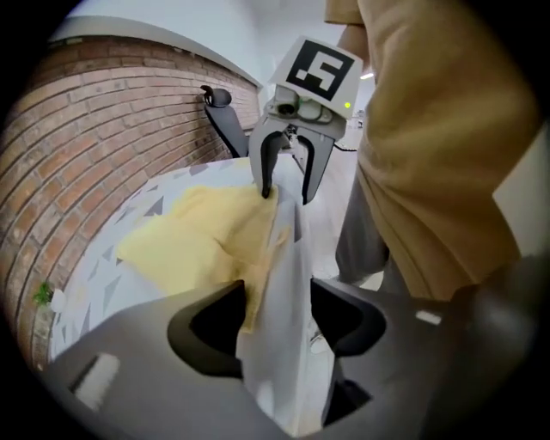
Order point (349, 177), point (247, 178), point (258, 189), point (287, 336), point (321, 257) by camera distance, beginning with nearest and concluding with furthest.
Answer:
point (287, 336)
point (258, 189)
point (247, 178)
point (321, 257)
point (349, 177)

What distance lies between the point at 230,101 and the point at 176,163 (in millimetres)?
702

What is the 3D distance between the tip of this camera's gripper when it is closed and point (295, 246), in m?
0.039

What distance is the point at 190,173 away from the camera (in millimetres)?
352

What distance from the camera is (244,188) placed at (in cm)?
17.1

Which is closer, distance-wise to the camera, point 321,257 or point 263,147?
point 263,147

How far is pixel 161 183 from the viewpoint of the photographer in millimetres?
348

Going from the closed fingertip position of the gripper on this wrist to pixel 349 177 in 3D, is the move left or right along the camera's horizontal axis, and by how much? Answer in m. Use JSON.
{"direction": "right", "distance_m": 1.114}

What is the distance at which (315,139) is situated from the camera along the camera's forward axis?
13.9 cm

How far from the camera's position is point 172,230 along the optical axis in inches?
5.70

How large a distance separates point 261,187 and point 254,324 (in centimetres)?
15.9

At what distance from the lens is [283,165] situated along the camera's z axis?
11.41 inches

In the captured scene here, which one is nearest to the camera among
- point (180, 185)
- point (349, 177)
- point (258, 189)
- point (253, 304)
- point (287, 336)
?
point (287, 336)

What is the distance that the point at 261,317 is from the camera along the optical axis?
88 mm

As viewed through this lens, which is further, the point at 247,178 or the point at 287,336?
the point at 247,178

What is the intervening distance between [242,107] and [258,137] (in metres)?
1.736

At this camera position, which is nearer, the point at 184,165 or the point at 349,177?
the point at 184,165

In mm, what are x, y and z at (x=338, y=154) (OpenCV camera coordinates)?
(1368, -1427, 2542)

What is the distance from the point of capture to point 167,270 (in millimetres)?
104

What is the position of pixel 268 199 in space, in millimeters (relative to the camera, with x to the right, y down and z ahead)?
(-12, -27, 187)

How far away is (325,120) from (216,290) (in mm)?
185

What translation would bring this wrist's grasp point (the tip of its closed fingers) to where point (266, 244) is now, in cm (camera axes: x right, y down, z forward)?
(-1.8, -2.6, 2.0)

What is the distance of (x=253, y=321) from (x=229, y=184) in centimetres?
24.3

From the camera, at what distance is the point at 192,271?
10.3 centimetres

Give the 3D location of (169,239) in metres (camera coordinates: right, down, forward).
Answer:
(-0.132, 0.026, 0.131)

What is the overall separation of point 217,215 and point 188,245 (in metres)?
0.046

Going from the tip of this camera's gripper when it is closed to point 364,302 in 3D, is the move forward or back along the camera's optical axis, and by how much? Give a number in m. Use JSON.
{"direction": "back", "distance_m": 0.063}
